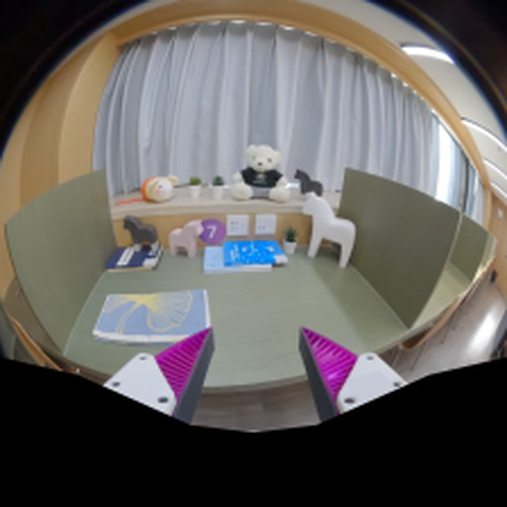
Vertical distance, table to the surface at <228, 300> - 0 mm
